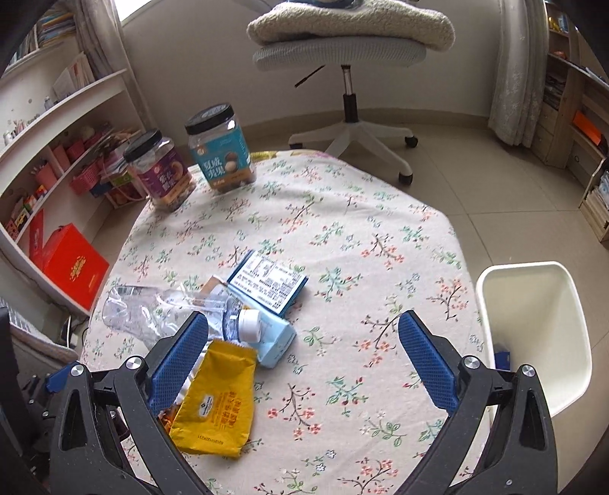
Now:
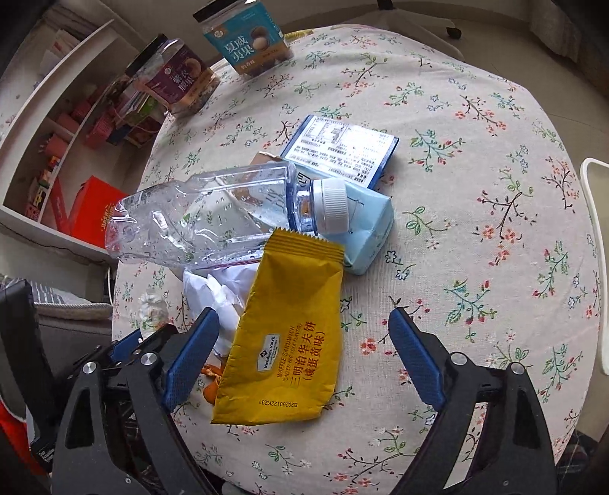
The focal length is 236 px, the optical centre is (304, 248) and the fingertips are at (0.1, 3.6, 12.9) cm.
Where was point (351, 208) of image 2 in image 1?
[264, 328]
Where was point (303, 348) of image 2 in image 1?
[228, 407]
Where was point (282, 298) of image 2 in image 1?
[216, 375]
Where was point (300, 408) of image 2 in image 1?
[225, 446]
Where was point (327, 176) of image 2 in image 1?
[252, 304]
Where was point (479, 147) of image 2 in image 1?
[373, 281]
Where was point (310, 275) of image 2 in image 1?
[234, 365]
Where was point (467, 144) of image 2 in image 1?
[363, 279]
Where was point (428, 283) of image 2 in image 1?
[315, 377]
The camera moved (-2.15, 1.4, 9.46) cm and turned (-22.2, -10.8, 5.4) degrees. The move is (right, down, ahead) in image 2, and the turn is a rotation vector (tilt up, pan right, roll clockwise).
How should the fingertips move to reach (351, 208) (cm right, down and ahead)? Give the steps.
In image 1: (264, 328)
Lens distortion: too large to triangulate
Depth by eye ≈ 13.8 cm
Right of the camera = (x − centre x) × depth ÷ focal length = (351 − 304) × 13.8 ÷ 236 = 2.7 cm
Down from the camera = (y − centre y) × depth ÷ focal length = (208 − 248) × 13.8 ÷ 236 = -2.3 cm
From the fingertips = (right, down, depth) − fingertips = (2.7, -2.3, 13.8) − (0.1, 3.6, 12.9) = (2.6, -5.9, 0.9) cm
If I closed now, would that point be between the fingertips? no
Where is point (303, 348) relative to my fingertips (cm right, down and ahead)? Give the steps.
In image 1: (228, 407)
Lens distortion: too large to triangulate
Depth by eye ≈ 12.9 cm
Right of the camera ≈ 0.0 cm
Down from the camera ≈ 5.8 cm
From the fingertips = (right, down, depth) − fingertips = (0.0, 5.8, 12.9) − (0.1, 3.6, 12.9) = (-0.1, 2.2, 0.0) cm
If I closed now, would that point be between the fingertips? no
